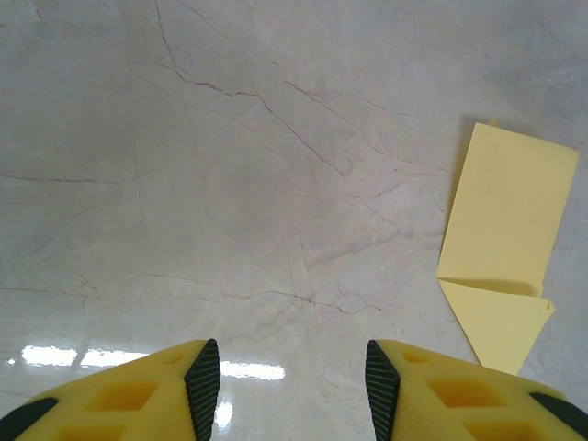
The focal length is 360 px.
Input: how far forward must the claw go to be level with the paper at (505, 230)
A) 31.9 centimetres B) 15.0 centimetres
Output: B
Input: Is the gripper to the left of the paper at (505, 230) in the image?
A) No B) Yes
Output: B
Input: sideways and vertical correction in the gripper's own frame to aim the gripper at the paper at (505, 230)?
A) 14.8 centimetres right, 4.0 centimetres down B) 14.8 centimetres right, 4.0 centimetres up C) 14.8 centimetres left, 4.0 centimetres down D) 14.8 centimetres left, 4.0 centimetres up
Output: A
